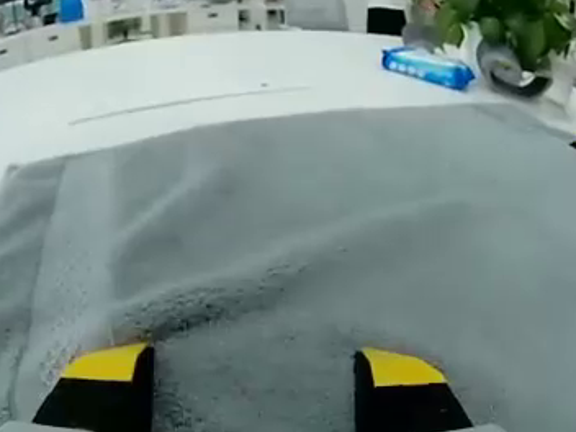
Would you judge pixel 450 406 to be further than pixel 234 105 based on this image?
No

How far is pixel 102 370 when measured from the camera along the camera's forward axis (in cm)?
8.7

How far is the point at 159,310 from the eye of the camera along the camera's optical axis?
13.0 centimetres

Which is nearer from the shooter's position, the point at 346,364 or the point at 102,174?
the point at 346,364

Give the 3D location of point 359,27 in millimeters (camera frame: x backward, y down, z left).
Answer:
(-2219, -1352, -550)

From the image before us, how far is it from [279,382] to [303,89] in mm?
369

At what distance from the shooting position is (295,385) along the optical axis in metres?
0.11

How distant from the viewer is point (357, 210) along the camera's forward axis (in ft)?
0.66

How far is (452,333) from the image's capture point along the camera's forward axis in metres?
0.13

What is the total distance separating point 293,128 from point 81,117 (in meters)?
0.23

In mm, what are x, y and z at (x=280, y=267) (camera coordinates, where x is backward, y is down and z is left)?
(-156, 23, 3)

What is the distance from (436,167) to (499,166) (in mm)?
83

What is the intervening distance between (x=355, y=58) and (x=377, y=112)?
0.34 metres

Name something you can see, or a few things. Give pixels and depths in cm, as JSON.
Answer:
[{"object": "grey towel", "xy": [333, 270], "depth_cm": 15.9}]

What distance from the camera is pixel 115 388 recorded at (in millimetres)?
80

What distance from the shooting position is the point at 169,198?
0.20 metres

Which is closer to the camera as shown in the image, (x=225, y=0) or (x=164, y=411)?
(x=164, y=411)

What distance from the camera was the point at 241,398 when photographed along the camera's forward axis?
106 millimetres
